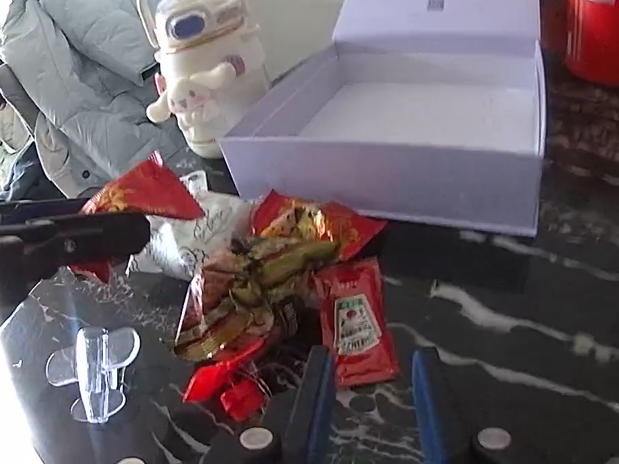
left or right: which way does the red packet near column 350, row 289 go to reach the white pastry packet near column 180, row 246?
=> left
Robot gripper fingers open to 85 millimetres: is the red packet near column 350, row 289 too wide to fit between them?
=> nope
